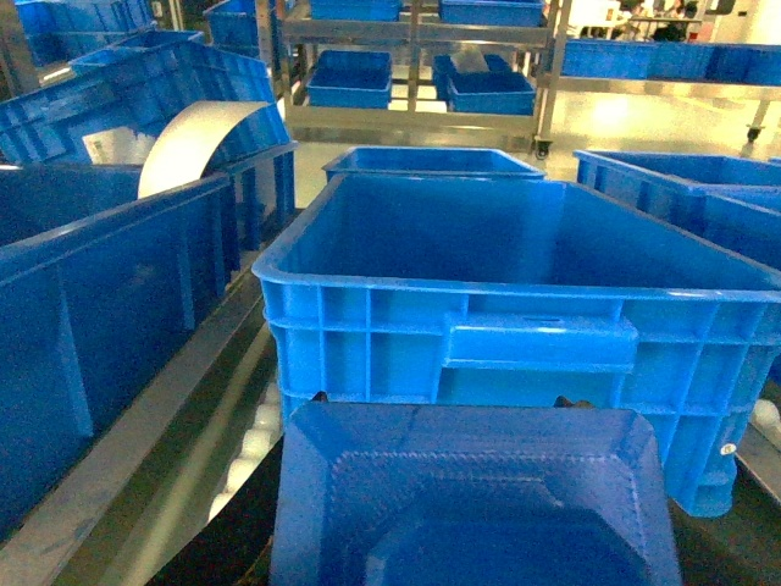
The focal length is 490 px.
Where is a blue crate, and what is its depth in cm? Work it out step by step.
Pixel: (441, 495)
Edge pixels: (280, 494), (663, 494)
Size in the image = 663 - 280 = 383 px
True size ~ 4.8 cm
Distance = focal length * true size / size in the image = 490 * 4.8 / 383 = 6.1 cm
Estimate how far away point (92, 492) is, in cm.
30.7
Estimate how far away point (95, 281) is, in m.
0.361
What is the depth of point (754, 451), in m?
0.367
